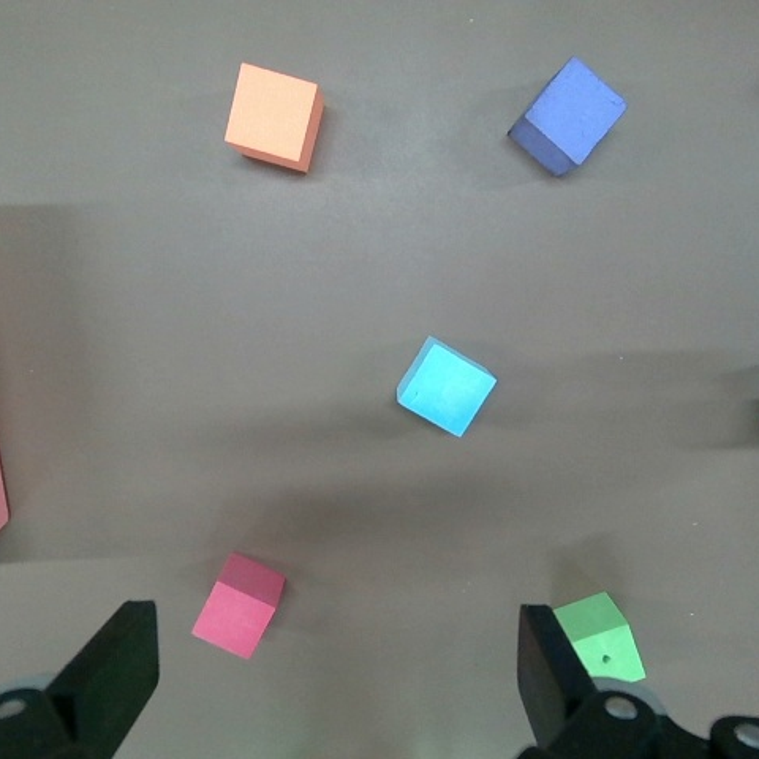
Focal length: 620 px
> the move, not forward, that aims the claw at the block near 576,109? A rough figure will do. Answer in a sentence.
Along its own axes, the gripper should go toward the block near 576,109 by 16 cm to the right and 25 cm up.
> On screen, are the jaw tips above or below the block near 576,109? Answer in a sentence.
In the frame, the jaw tips are below the block near 576,109.
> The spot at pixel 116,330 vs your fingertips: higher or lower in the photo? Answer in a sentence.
In the photo, the spot at pixel 116,330 appears higher than the fingertips.
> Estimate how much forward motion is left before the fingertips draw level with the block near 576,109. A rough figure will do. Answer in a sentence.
Moving straight along its axis, the tool tip reaches the level of the block near 576,109 after 33 cm.
